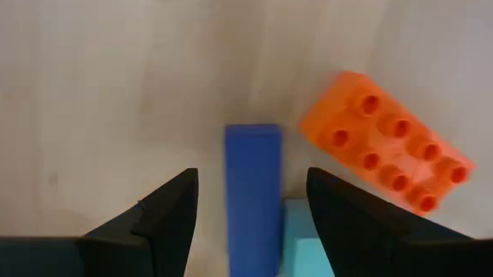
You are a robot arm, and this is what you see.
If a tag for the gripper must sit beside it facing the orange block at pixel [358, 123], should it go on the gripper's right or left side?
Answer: right
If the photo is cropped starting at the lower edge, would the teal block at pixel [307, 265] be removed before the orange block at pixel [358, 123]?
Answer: yes
